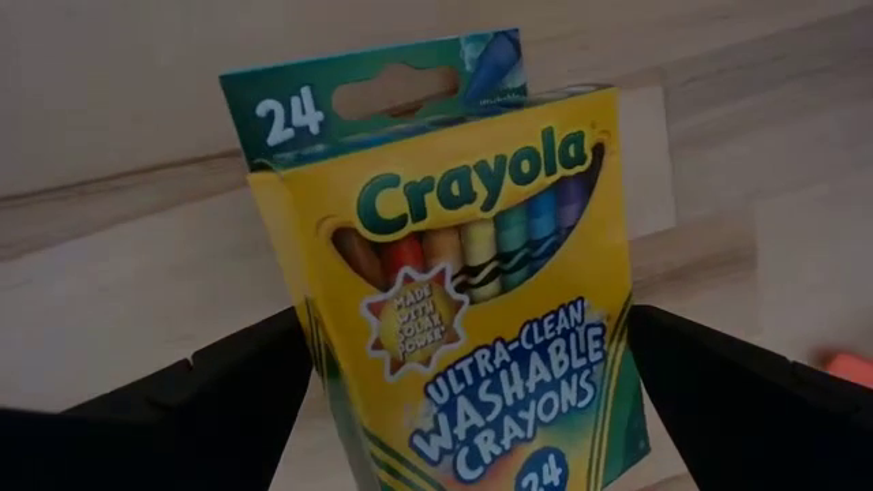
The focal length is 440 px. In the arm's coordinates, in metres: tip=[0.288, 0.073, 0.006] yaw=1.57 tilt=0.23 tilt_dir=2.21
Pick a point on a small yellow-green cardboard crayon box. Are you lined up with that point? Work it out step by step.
Small yellow-green cardboard crayon box: pixel (450, 273)
Spot straight below the gripper: (480, 327)
Gap right in the picture ~ -0.013 m
Gap up in the picture ~ 0.022 m
Picture right, in the arm's axes = (cos(yaw), sin(yaw)) = (cos(1.57), sin(1.57)) = (0.001, 1.000)
Picture up, in the arm's axes = (-sin(yaw), cos(yaw)) = (-1.000, 0.001)
Move = gap right * picture right + gap up * picture up = -0.013 * (0.001, 1.000) + 0.022 * (-1.000, 0.001) = (-0.022, -0.013) m
New position = tip + move = (0.288, 0.073) + (-0.022, -0.013) = (0.266, 0.060) m
Length of the move = sqrt((-0.022)**2 + (-0.013)**2) = 0.026 m
Lined up (within 0.02 m)? 0.026 >= 0.02, so no
